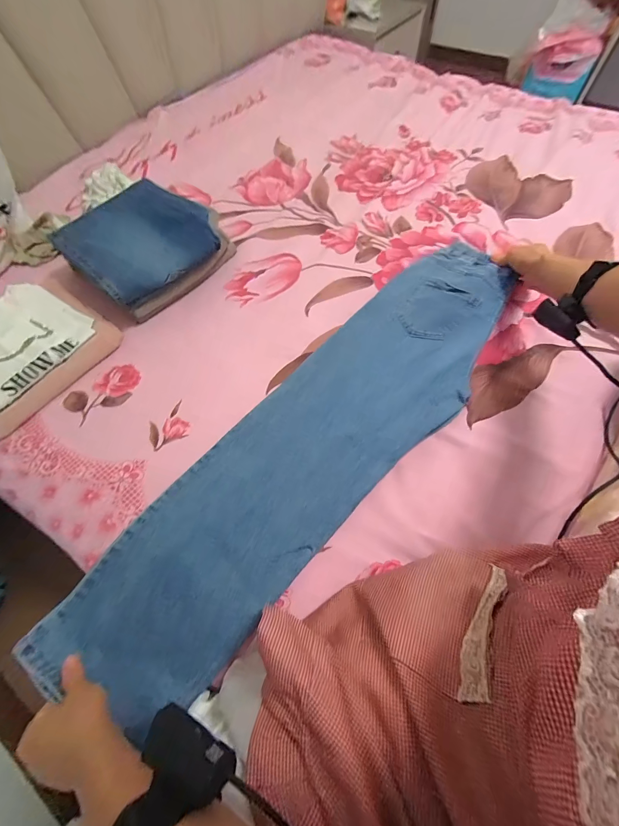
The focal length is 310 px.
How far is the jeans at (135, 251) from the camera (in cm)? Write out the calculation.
Edge pixels: (87, 278), (199, 203)
Real size ≈ 26.3 cm
Size in the image = sqrt((199 - 87)^2 + (278 - 203)^2) = 135 px
Distance = focal length * real size / size in the image = 310 * 26.3 / 135 = 60.4 cm
